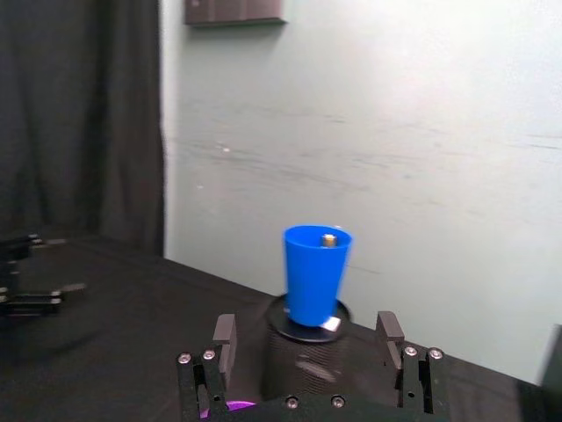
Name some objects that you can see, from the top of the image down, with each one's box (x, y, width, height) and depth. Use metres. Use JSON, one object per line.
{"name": "black curtain", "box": [0, 0, 163, 253], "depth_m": 0.804}
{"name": "blue plastic cup", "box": [284, 225, 68, 102], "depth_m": 0.293}
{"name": "black mesh cylinder", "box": [262, 296, 88, 104], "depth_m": 0.307}

